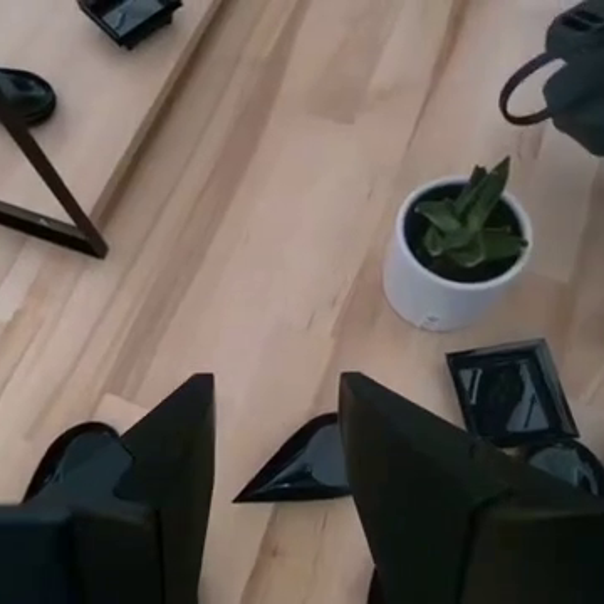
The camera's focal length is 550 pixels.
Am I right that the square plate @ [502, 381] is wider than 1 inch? yes
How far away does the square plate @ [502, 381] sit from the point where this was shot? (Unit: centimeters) 34 centimeters
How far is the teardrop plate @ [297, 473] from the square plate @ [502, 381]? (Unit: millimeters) 142 millimeters
